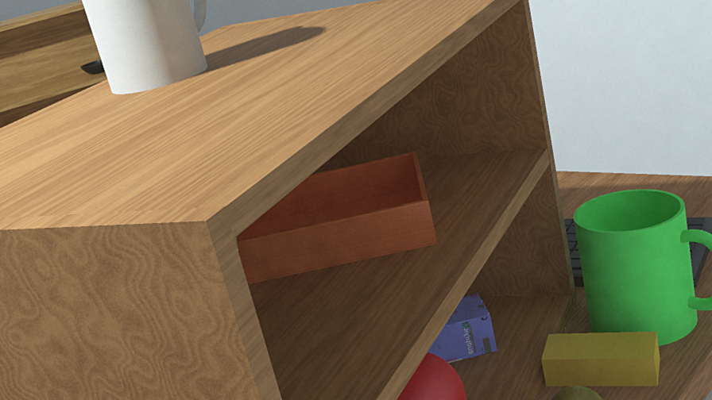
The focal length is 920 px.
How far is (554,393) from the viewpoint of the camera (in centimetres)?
72.0

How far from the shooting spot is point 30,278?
41.1 centimetres

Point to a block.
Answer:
[601,359]

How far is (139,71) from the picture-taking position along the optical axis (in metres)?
0.647

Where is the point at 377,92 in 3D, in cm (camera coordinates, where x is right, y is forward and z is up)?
(1.2, 49.5, 5.8)

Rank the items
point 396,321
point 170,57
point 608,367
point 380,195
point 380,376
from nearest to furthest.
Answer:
point 380,376 < point 396,321 < point 170,57 < point 608,367 < point 380,195

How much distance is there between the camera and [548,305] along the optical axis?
0.822m

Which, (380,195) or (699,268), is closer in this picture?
(380,195)

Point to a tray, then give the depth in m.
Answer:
(342, 232), 0.641 m

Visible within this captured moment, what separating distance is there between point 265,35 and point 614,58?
0.556 metres

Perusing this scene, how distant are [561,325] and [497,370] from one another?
0.087 meters

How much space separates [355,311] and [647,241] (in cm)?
27.0

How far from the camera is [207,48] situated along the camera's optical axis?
772 mm

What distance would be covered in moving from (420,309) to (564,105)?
733 millimetres

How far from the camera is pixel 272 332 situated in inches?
22.66

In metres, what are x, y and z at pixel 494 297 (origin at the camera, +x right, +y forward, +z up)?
(0.130, 0.860, -0.091)

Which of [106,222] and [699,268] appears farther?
[699,268]

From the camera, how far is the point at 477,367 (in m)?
0.754

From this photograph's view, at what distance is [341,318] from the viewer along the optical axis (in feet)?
1.874
